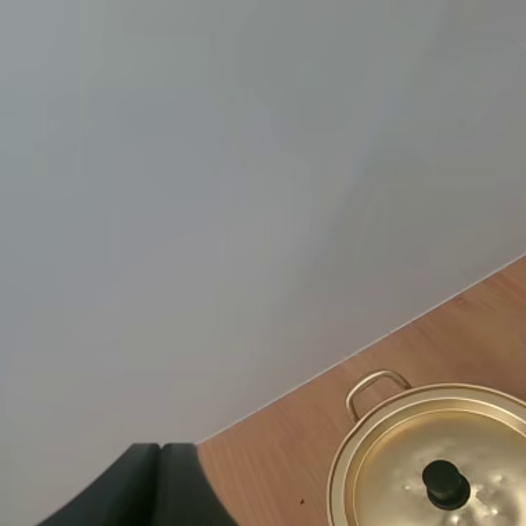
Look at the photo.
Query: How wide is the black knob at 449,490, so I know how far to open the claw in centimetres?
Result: 2.4 cm
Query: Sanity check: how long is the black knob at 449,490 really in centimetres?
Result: 3.4 cm
